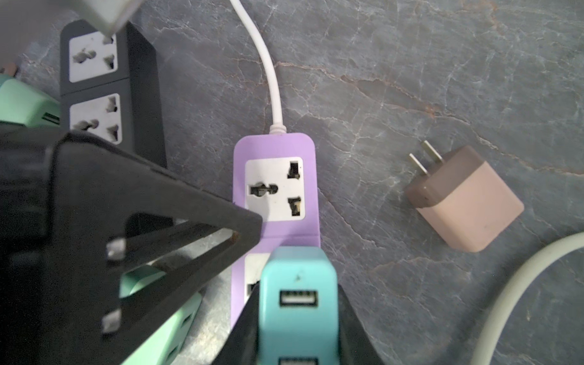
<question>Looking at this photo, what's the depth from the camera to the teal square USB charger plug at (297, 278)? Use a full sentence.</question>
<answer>The teal square USB charger plug at (297, 278) sits 7.1 centimeters from the camera.</answer>
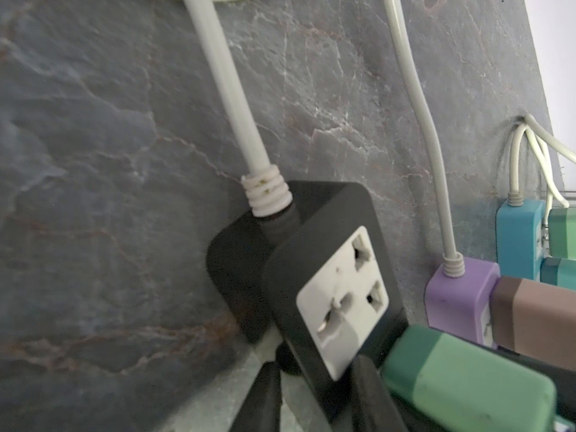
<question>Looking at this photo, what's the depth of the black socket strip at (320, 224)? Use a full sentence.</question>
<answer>The black socket strip at (320, 224) sits 8.3 centimeters from the camera.</answer>
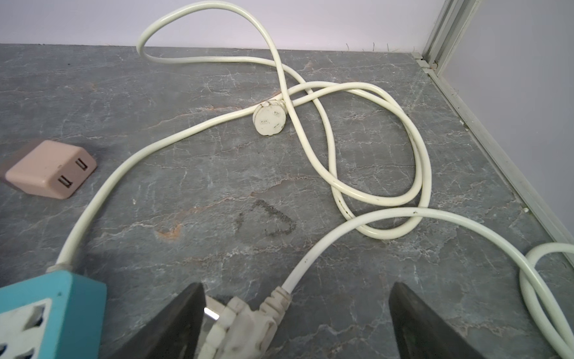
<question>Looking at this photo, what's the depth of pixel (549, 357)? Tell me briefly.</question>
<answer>Pixel (549, 357) sits 13.2 centimeters from the camera.</answer>
